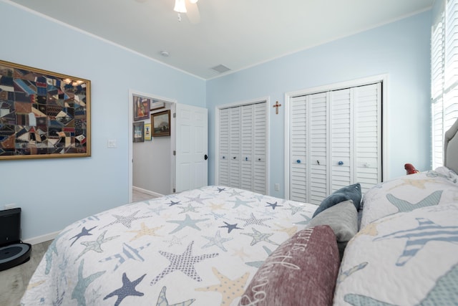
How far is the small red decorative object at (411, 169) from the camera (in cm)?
159.6
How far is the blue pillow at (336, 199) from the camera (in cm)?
112.6
